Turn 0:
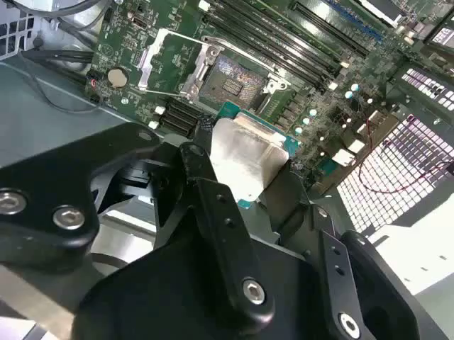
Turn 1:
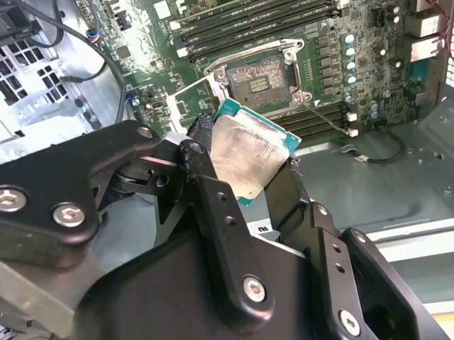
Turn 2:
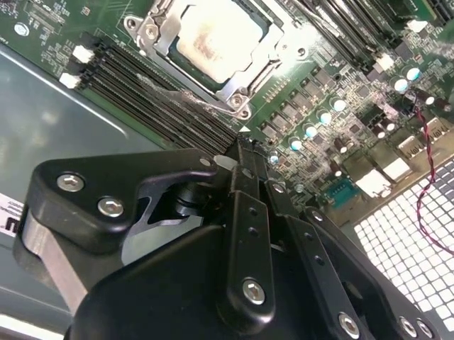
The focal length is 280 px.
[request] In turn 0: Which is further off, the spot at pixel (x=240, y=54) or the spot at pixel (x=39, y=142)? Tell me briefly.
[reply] It would be the spot at pixel (x=240, y=54).
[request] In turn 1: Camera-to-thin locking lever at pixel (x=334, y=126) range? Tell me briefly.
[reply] About 0.318 meters.
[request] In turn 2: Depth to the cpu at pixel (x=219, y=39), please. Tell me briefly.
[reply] Depth: 0.171 meters.
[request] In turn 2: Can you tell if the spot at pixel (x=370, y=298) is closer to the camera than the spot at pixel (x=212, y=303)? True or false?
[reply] False.
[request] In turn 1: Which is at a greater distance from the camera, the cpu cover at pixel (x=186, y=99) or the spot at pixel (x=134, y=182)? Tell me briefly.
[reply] The cpu cover at pixel (x=186, y=99), by depth.
